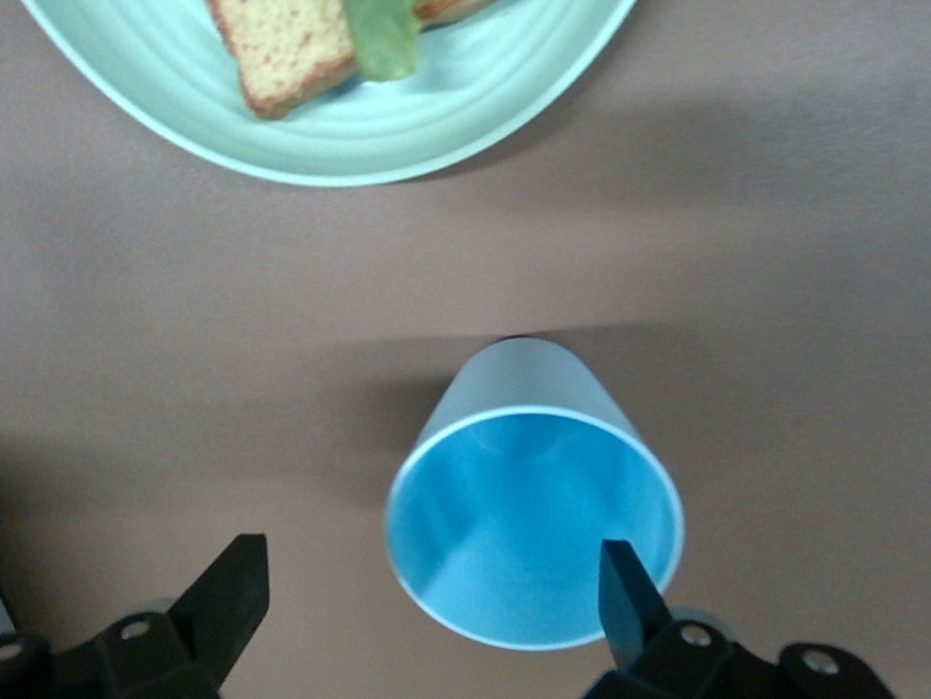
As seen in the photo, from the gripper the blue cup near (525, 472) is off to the right.
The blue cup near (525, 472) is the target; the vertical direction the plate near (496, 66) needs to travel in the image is down.
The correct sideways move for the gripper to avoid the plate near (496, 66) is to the left.
